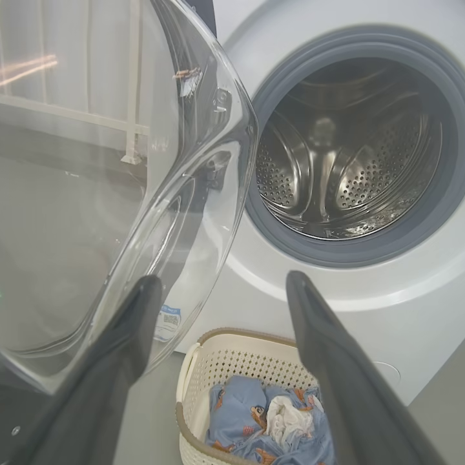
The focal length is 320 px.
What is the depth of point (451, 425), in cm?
63.0
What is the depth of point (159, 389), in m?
0.579
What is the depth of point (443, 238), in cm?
47.3
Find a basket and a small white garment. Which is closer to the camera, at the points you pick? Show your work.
Basket: at (230, 352), depth ≈ 57.8 cm
Small white garment: at (288, 420), depth ≈ 48.4 cm
Depths: 48.4 < 57.8
Closer: small white garment
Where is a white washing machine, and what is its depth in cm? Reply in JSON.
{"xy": [443, 107], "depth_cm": 39.9}
